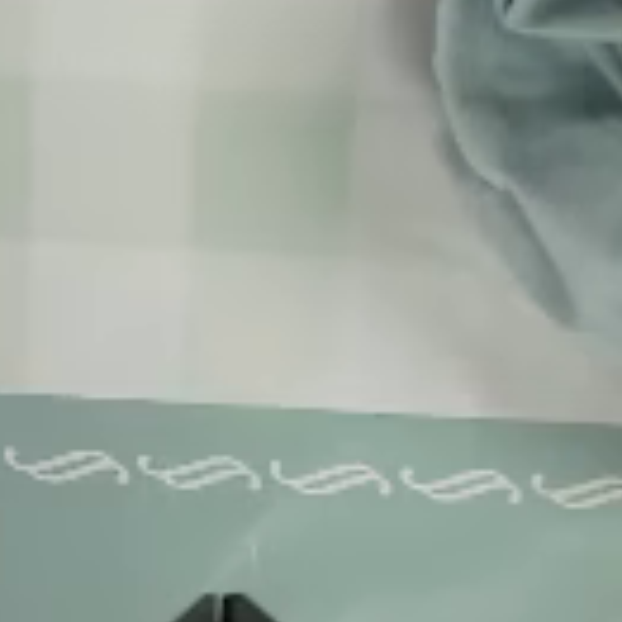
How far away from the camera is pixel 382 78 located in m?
0.291

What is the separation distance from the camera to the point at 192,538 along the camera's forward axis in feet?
0.992

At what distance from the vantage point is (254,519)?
30.3 centimetres

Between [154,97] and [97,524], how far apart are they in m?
0.118

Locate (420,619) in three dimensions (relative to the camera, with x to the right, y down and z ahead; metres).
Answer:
(0.032, 0.090, 0.314)

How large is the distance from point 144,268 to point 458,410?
0.095m

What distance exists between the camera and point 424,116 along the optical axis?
294 millimetres

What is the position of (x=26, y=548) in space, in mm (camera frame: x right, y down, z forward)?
(-80, 67, 298)

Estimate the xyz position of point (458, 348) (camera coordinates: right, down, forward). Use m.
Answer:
(0.040, 0.011, 0.305)

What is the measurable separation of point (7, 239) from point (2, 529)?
81mm

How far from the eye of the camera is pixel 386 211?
0.973 ft

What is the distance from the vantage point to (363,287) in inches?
11.78

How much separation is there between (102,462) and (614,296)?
0.148 m

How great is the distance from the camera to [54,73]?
282 mm

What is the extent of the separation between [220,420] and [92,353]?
0.040 metres

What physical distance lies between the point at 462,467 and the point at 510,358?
33 millimetres

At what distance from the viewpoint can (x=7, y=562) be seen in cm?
29.8

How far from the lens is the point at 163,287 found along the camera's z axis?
29.3cm
